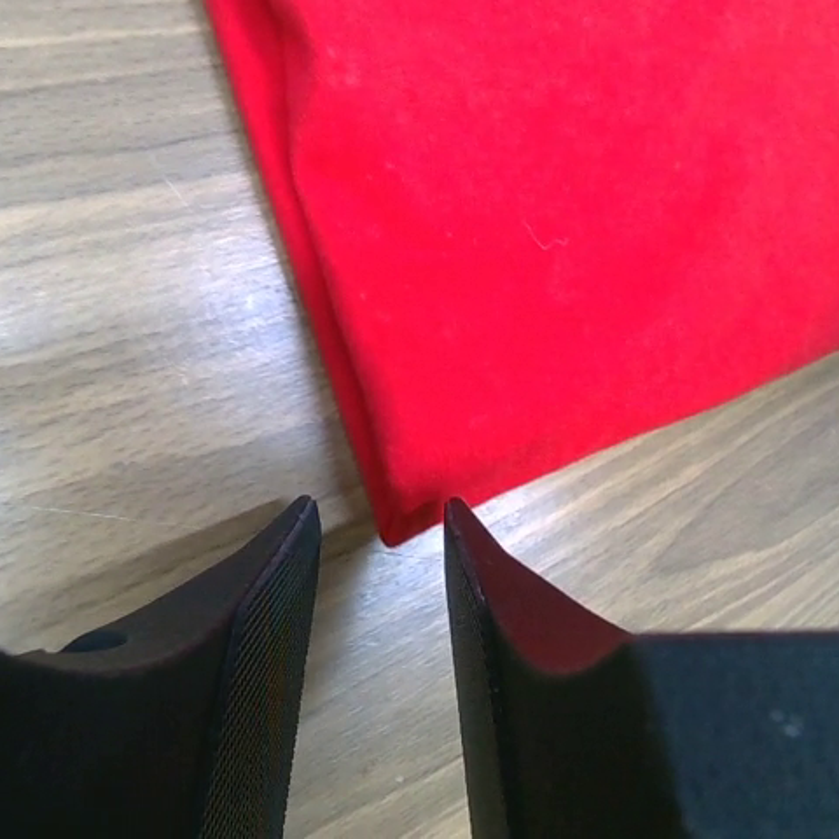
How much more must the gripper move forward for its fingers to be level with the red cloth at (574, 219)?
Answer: 0.073 metres
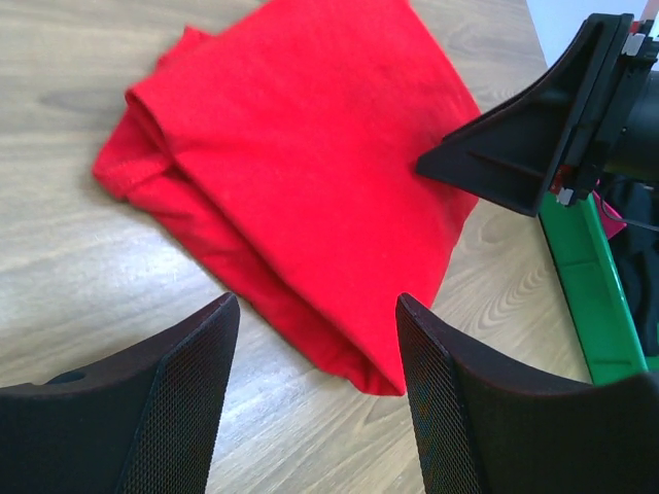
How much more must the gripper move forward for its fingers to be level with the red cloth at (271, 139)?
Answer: 0.103 metres
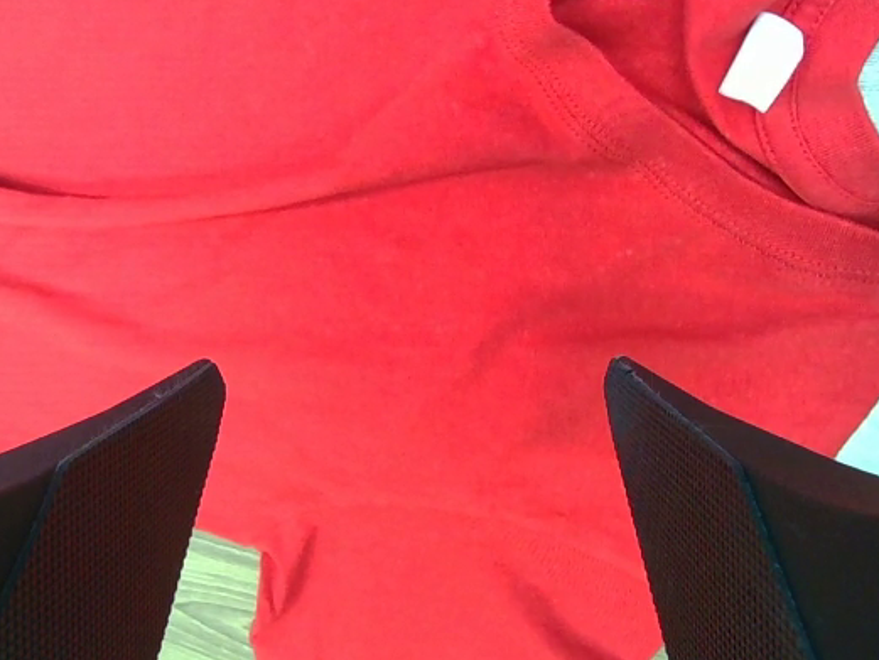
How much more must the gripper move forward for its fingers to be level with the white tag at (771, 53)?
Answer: 0.093 metres
